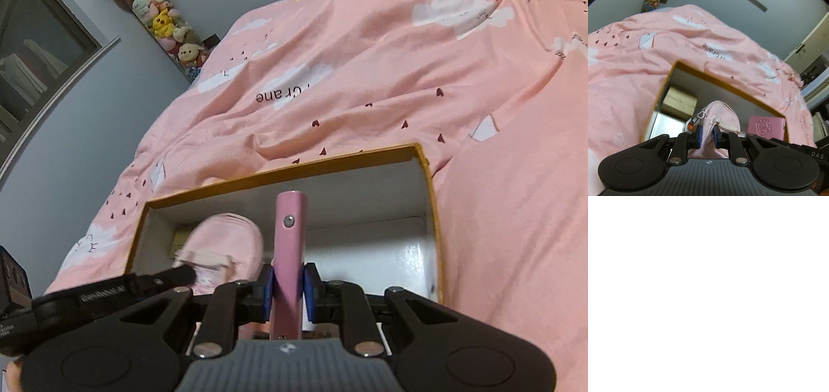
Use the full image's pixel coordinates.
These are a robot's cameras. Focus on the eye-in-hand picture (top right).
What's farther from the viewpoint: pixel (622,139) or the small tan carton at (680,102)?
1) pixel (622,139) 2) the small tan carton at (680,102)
2)
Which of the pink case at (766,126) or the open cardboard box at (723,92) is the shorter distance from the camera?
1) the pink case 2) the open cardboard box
1)
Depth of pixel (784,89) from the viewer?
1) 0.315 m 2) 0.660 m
2)
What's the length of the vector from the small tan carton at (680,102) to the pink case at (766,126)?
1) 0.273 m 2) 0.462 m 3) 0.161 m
3)
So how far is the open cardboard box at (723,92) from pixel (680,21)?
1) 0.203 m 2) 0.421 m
2)
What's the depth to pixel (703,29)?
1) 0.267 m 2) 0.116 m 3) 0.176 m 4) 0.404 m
4)
